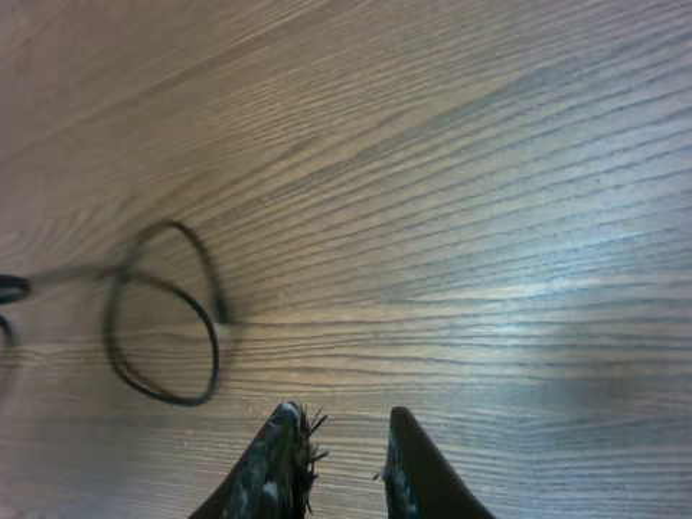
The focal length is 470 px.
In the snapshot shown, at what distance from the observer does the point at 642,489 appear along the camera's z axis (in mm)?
227

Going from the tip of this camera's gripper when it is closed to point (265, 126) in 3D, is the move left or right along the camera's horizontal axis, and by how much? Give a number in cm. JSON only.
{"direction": "left", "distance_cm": 6.1}

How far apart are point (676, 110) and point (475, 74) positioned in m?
0.107

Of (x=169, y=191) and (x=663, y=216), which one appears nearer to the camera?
(x=663, y=216)

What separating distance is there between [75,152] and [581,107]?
448 mm

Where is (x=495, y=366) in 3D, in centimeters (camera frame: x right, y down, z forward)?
(8.5, 6.1, 26.4)

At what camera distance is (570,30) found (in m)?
0.254

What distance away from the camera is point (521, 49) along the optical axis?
0.266m

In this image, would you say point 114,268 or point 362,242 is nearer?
point 362,242

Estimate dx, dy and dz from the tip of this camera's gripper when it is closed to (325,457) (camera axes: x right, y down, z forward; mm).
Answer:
(-15, 98, 217)

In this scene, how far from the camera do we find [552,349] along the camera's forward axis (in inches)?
9.84

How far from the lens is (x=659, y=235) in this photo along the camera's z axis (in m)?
0.229

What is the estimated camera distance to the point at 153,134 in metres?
0.408

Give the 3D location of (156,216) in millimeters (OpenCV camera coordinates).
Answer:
(-161, -36, 401)

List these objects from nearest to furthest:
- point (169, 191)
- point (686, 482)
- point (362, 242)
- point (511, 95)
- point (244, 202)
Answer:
point (686, 482) < point (511, 95) < point (362, 242) < point (244, 202) < point (169, 191)

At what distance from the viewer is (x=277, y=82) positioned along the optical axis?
348 mm

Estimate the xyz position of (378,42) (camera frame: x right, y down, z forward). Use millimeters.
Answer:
(22, -145, 310)

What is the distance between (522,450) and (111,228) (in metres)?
0.380

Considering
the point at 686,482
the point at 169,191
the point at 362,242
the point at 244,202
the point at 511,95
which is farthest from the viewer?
the point at 169,191

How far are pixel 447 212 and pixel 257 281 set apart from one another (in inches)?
5.87

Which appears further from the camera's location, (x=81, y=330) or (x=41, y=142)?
(x=41, y=142)

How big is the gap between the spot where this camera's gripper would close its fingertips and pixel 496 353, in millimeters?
190

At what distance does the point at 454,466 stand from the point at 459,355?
6.5 centimetres

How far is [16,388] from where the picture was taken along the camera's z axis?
486mm

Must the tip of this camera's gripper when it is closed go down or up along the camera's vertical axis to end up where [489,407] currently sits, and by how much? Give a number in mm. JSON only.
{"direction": "down", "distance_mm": 50}

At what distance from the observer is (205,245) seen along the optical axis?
0.373 metres

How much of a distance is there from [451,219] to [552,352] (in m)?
0.093
